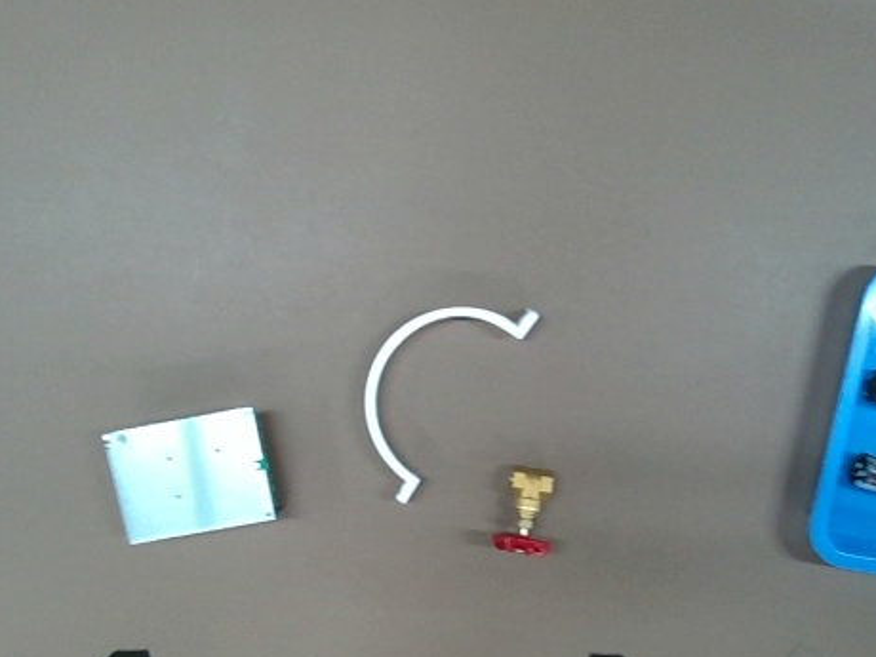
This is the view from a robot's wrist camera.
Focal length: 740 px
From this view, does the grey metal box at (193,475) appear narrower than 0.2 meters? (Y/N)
Y.

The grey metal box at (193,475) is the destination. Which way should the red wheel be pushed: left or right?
Left.

